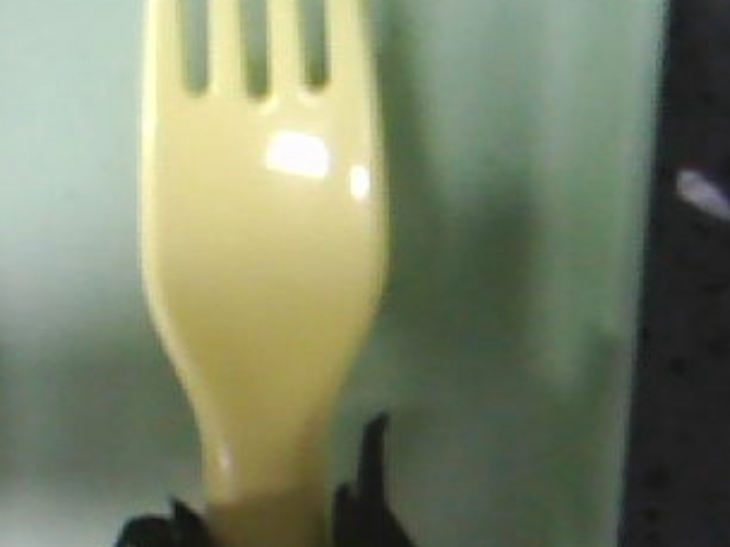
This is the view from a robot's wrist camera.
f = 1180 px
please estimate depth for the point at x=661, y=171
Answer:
13.7 centimeters.
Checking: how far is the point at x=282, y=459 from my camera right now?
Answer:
11.4 centimeters.
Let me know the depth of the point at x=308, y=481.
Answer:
11.5 centimeters.
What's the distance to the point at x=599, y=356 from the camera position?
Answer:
13.5 centimeters.
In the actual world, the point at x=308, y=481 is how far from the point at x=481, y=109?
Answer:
4.6 centimeters.
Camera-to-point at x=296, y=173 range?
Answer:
11.8 centimeters.
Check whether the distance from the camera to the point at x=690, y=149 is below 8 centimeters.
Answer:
No.
